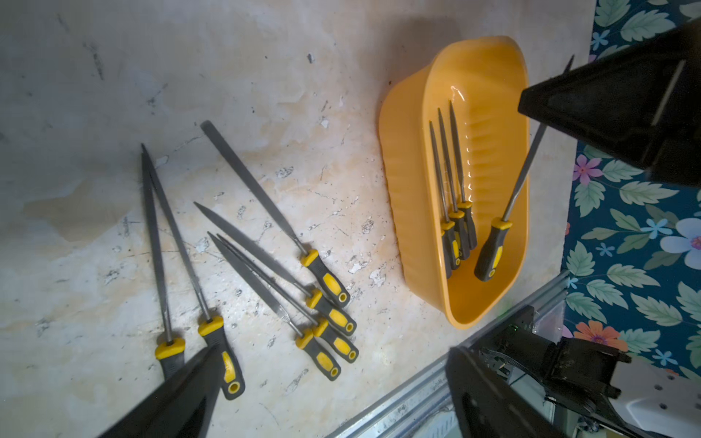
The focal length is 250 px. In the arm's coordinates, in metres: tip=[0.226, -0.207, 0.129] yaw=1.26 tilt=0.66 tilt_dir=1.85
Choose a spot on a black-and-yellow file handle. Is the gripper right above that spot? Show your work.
Black-and-yellow file handle: pixel (210, 330)
Going straight down, the gripper lands at: (260, 272)
Error right in the image ≈ -0.037 m
Error up in the image ≈ -0.031 m
Image right, in the arm's axes = (cos(yaw), sin(yaw)) = (cos(1.26), sin(1.26)) = (0.306, 0.952)
Image up, in the arm's axes = (-sin(yaw), cos(yaw)) = (-0.952, 0.306)
Move = error right × image right + error up × image up = -0.037 × (0.306, 0.952) + (-0.031) × (-0.952, 0.306) = (0.018, -0.045) m
Target = tip + move = (0.226, -0.207) + (0.018, -0.045) = (0.244, -0.252) m
Distance to move = √(0.018² + (-0.045)²) = 0.048 m
Lined up (within 0.02 m)? 0.048 ≥ 0.02, so no
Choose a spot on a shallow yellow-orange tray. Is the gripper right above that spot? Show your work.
Shallow yellow-orange tray: pixel (475, 75)
Going straight down, the gripper lands at: (260, 272)
Error right in the image ≈ 0.228 m
Error up in the image ≈ 0.174 m
Image right, in the arm's axes = (cos(yaw), sin(yaw)) = (cos(1.26), sin(1.26)) = (0.306, 0.952)
Image up, in the arm's axes = (-sin(yaw), cos(yaw)) = (-0.952, 0.306)
Move = error right × image right + error up × image up = 0.228 × (0.306, 0.952) + 0.174 × (-0.952, 0.306) = (-0.096, 0.270) m
Target = tip + move = (0.226, -0.207) + (-0.096, 0.270) = (0.130, 0.063) m
Distance to move = √((-0.096)² + 0.270²) = 0.287 m
Lined up (within 0.02 m)? 0.287 ≥ 0.02, so no
